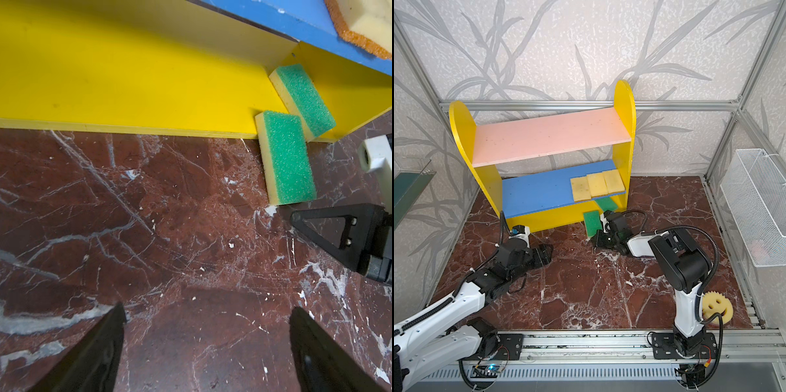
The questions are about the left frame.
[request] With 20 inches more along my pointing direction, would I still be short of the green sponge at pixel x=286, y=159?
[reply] Nope.
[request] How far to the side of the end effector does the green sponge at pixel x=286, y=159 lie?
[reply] Right by 0.108 metres.
